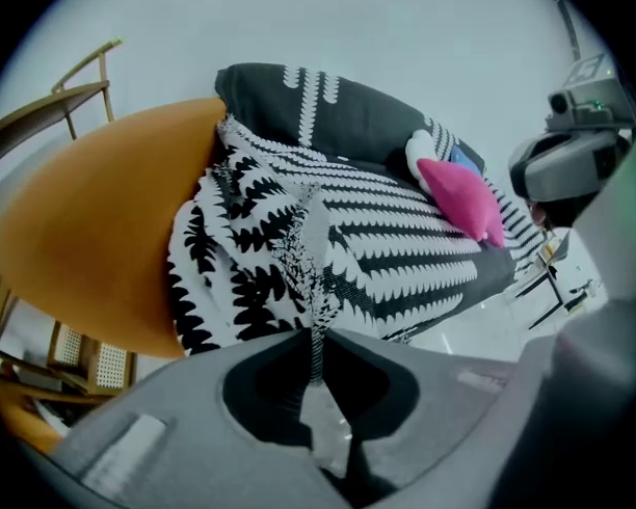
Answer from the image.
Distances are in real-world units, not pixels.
### Can you estimate how far the point at [374, 203] is from the point at [288, 152]?
The distance is about 11.6 in.

### What depth would a depth sensor at the camera report for the point at [229, 211]?
Roughly 8.6 in from the viewpoint.

### How far back from the lens is the point at [288, 152]?
About 16.1 in from the camera.

### Judging from the image, how far is the point at [261, 129] from the point at [229, 211]?
~14.4 in

